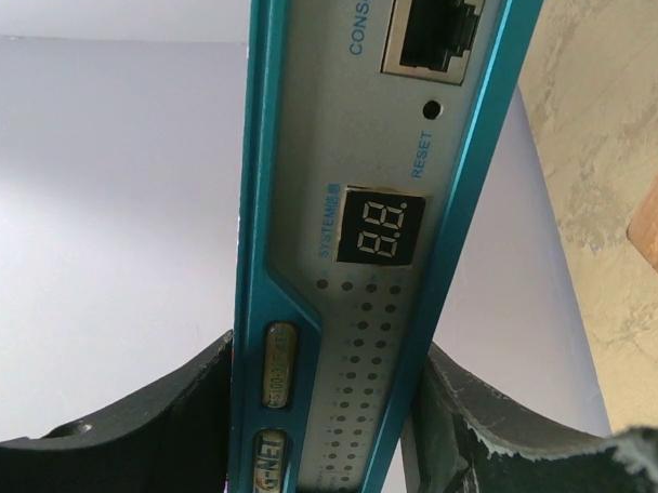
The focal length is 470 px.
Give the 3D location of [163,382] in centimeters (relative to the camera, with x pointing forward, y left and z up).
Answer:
(9.6, 3.4, -2.8)

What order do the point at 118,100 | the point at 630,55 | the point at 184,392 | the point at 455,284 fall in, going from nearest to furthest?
the point at 184,392 < the point at 630,55 < the point at 455,284 < the point at 118,100

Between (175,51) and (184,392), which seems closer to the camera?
(184,392)

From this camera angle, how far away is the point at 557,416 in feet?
1.60

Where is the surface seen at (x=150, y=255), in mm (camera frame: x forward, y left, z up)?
(530, 198, -10)

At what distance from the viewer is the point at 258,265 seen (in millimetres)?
84

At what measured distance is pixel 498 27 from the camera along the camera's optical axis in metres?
0.07

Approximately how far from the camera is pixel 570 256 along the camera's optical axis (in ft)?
1.72

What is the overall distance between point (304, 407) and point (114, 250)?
0.48m

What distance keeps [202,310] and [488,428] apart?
0.47 meters

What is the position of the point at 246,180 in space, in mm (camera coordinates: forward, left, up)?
(77, 13, 11)

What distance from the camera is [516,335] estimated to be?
523 millimetres

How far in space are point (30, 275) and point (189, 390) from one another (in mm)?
509

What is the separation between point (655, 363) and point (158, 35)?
69.5 cm

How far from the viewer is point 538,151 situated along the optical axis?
1.956 ft

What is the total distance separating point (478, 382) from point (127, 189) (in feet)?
1.78

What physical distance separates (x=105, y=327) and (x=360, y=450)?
1.476 feet

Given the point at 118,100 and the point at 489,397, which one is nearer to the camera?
the point at 489,397

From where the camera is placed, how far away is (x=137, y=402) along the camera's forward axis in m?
0.09

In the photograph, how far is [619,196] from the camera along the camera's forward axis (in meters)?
0.44

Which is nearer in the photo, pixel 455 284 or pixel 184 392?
pixel 184 392

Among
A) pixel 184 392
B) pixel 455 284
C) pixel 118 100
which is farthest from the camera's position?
pixel 118 100

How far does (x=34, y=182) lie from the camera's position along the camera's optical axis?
0.55 metres
